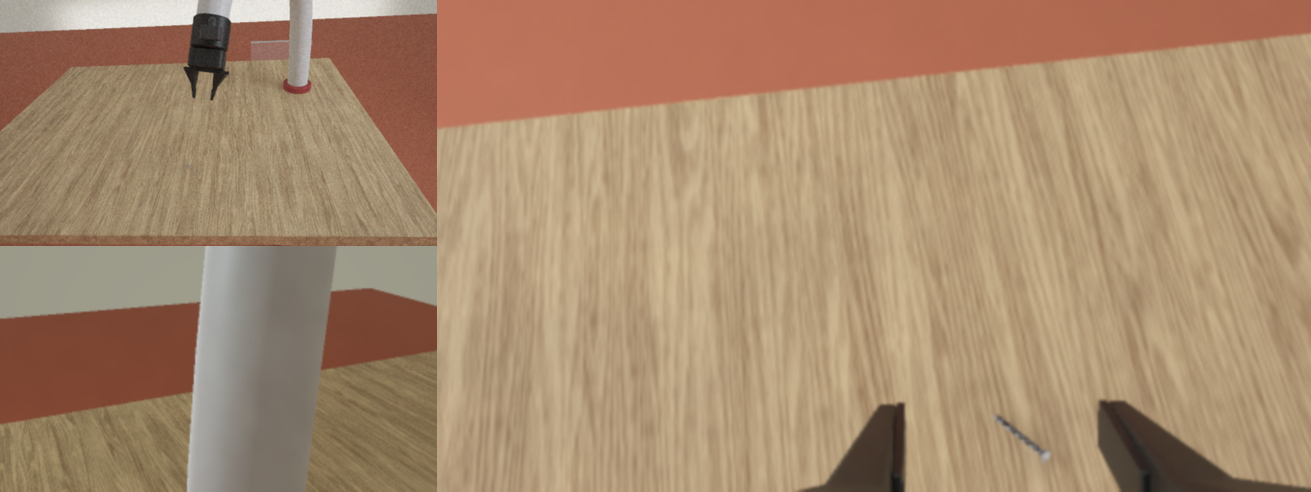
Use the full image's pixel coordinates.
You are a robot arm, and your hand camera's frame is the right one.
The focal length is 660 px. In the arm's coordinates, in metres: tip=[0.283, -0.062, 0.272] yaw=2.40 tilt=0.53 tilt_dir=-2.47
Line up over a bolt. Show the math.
Bolt: at (1024, 438)
Going straight down, the gripper lands at: (913, 437)
Gap right in the picture ≈ 0.047 m
Gap up in the picture ≈ -0.001 m
Picture right, in the arm's axes = (cos(yaw), sin(yaw)) = (cos(2.40), sin(2.40)) = (-0.737, 0.675)
Picture up, in the arm's axes = (-sin(yaw), cos(yaw)) = (-0.675, -0.737)
Move = gap right × picture right + gap up × picture up = 0.047 × (-0.737, 0.675) + (-0.001) × (-0.675, -0.737) = (-0.034, 0.032) m
Target = tip + move = (0.283, -0.062) + (-0.034, 0.032) = (0.249, -0.030) m
Length of the move = √((-0.034)² + 0.032²) = 0.047 m
Lined up before moving (within 0.02 m)? 0.047 ≥ 0.02, so no
